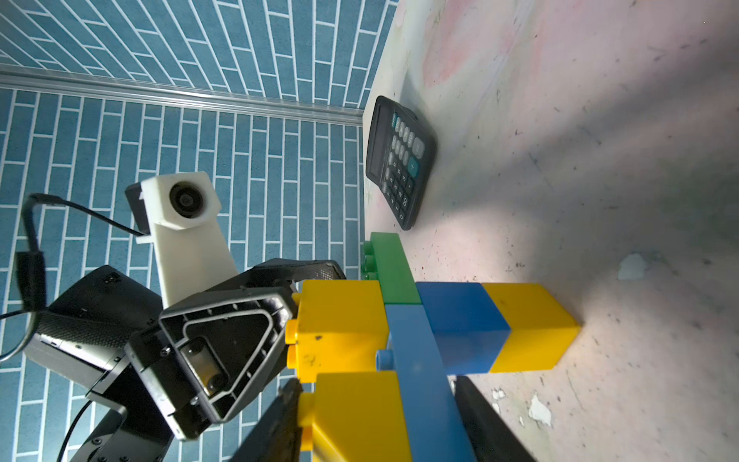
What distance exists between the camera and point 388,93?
0.466 m

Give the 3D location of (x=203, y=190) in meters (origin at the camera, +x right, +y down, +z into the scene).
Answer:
(-0.113, -0.030, 0.172)

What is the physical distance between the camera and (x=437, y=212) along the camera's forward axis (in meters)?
0.279

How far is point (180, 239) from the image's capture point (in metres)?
0.167

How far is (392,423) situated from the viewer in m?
0.074

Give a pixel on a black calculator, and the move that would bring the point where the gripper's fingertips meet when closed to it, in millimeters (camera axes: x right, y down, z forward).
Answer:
(400, 159), offset (35, -146, 237)

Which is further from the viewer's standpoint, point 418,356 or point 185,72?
point 185,72

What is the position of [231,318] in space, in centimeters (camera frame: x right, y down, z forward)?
(-8.2, 4.2, 15.0)

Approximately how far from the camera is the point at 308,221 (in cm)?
70.2

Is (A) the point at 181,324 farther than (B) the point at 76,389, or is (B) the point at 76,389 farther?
(B) the point at 76,389

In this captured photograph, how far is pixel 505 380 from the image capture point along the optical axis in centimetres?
17.8

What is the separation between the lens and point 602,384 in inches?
4.70

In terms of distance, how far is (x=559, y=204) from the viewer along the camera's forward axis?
143 millimetres

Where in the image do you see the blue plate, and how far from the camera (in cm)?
[423,384], 8.5 cm

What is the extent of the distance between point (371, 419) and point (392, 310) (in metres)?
0.044

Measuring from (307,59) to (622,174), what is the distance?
0.627 meters

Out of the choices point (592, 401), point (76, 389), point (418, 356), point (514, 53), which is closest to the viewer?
point (418, 356)

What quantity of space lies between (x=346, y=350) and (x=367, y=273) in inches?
1.90

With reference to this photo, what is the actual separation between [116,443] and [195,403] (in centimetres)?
12.4
